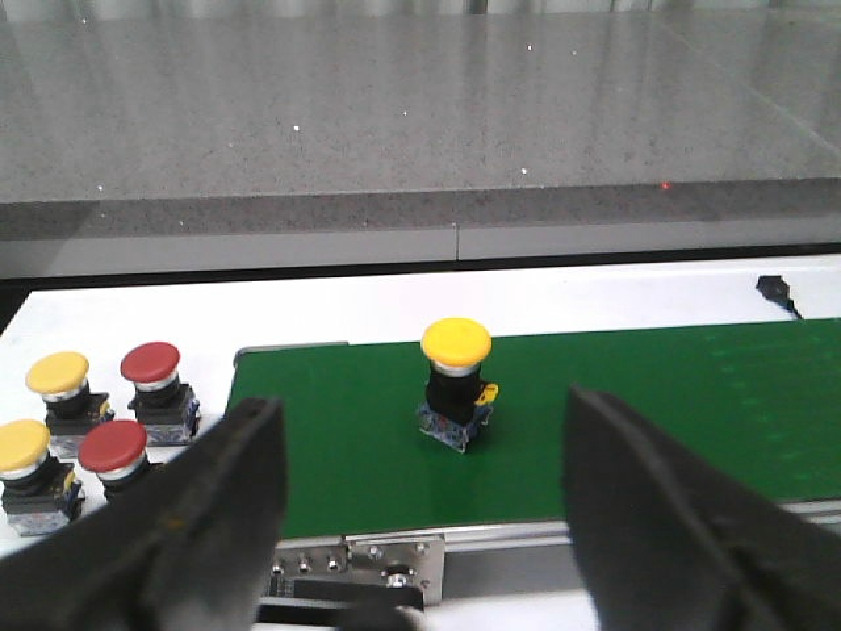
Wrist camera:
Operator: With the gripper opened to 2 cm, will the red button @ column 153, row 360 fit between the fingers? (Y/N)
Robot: N
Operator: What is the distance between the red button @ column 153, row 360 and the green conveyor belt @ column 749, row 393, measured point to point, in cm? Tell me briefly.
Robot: About 39.0 cm, straight-line.
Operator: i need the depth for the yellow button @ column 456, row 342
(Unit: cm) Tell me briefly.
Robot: Close to 34.8 cm.
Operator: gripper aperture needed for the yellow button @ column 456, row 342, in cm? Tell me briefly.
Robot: 3.8 cm wide.
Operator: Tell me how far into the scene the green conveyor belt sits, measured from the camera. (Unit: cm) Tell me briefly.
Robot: Around 41.4 cm.
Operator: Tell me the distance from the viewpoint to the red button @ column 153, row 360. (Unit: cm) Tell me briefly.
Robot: Roughly 43.5 cm.
